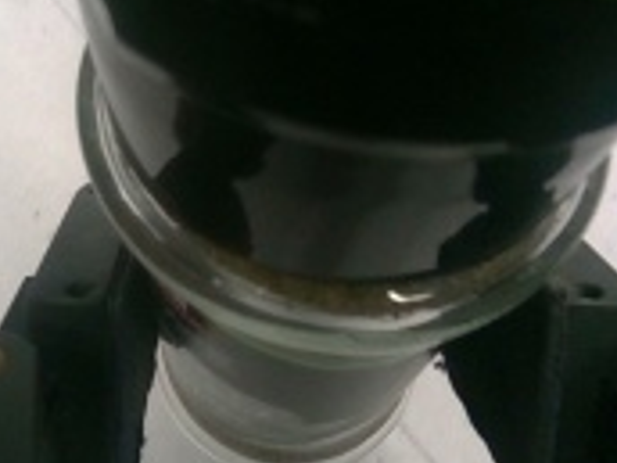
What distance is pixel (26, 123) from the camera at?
194 millimetres.

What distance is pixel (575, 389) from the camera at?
75 millimetres.

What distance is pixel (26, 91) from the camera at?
199 millimetres.

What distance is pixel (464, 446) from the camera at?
160 millimetres.

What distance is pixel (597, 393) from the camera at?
75 millimetres.

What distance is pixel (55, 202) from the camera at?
184 millimetres.

